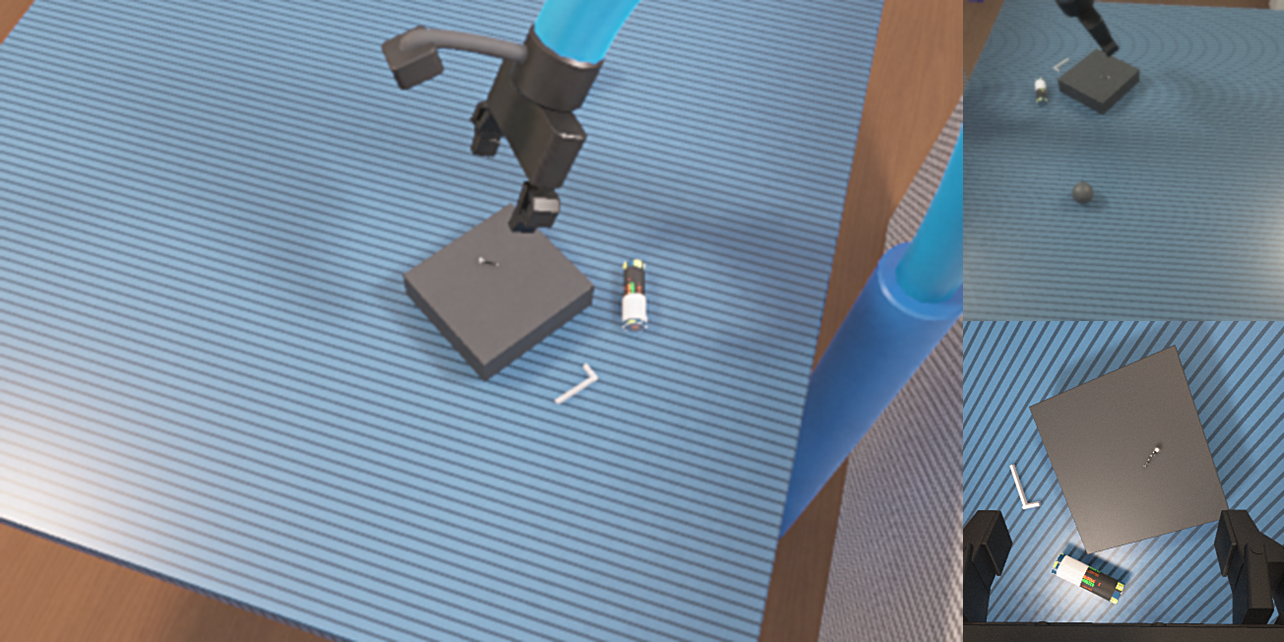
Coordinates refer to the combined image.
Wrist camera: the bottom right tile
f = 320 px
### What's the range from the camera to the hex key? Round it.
I'd estimate 12 inches.

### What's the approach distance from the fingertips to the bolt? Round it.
Looks like 4 inches.

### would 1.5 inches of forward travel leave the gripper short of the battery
yes

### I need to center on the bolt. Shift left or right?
Easy: right.

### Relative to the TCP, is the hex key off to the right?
no

